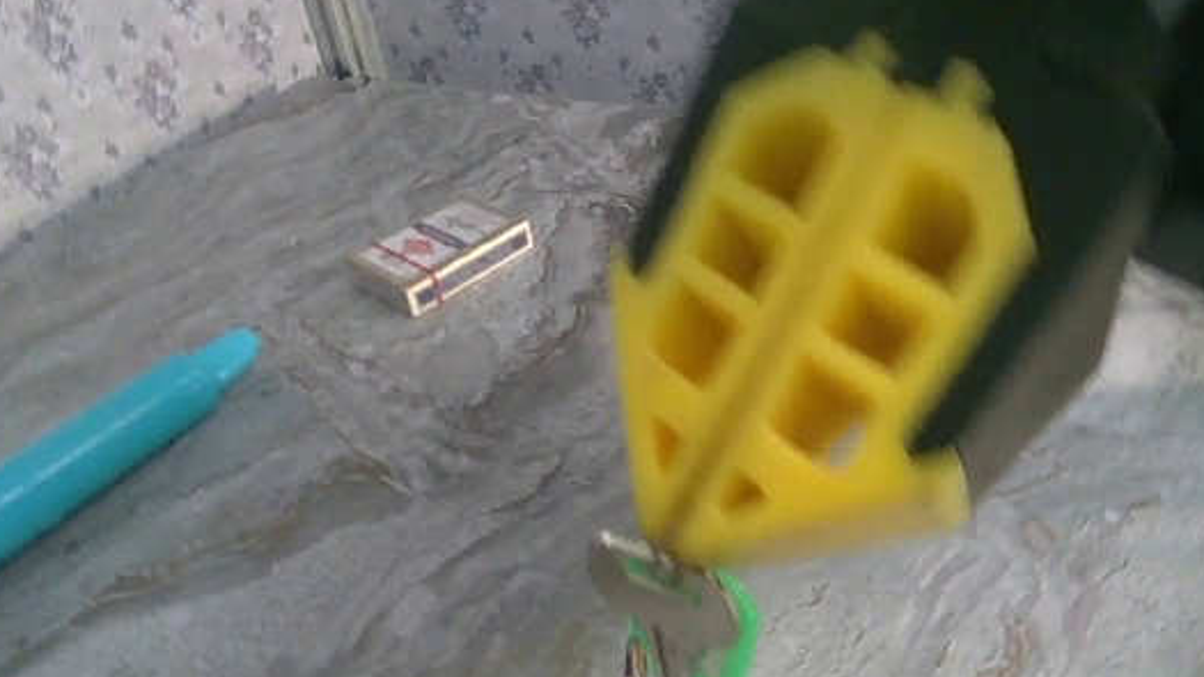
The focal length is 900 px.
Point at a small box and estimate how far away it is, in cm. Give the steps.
Position in the image: (413, 269)
Edges: (372, 290), (511, 220)
Apparent span = √((511 - 372)² + (290 - 220)²) = 156 px
True span ≈ 8.7 cm
Depth = focal length · true span / apparent span = 900 · 8.7 / 156 = 50.2 cm
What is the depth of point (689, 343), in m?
0.117
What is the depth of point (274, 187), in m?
0.613
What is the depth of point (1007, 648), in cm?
30.1
